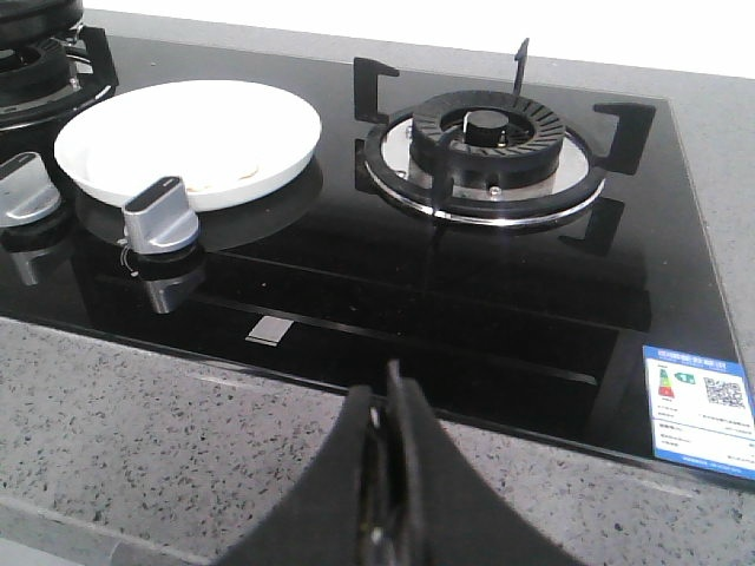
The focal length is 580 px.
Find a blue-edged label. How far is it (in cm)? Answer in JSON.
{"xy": [701, 395], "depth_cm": 27.0}
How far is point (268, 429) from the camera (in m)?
0.259
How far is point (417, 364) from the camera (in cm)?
28.3
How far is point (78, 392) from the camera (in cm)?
27.3
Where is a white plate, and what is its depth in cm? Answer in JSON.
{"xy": [237, 138], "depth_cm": 45.7}
